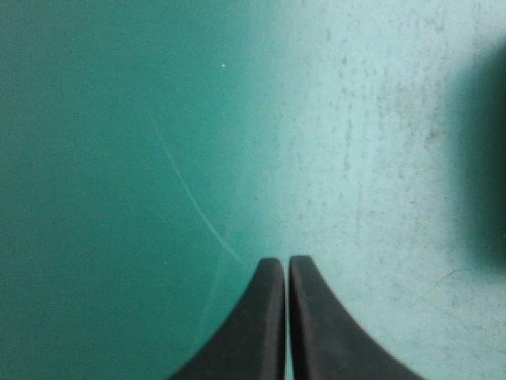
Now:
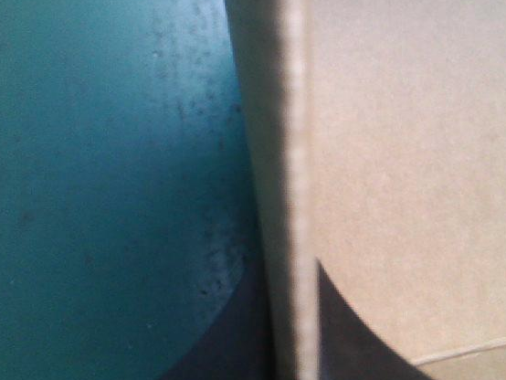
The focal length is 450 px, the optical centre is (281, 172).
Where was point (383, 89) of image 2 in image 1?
out of view
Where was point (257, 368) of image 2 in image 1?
on the gripper
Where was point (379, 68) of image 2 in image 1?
out of view
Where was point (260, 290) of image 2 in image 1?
on the gripper
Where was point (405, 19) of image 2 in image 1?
out of view
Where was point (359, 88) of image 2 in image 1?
out of view
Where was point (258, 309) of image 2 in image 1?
on the gripper
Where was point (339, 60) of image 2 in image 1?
out of view
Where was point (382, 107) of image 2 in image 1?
out of view
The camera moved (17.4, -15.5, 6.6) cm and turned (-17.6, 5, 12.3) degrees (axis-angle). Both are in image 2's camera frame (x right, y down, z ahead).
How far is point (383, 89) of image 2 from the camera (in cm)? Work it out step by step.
Same point in image 1: out of view, so can't triangulate
Estimated depth: about 22.0 cm
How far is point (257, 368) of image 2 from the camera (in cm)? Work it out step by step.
Same point in image 1: it moves with the camera, so can't triangulate
Estimated depth: about 7.3 cm
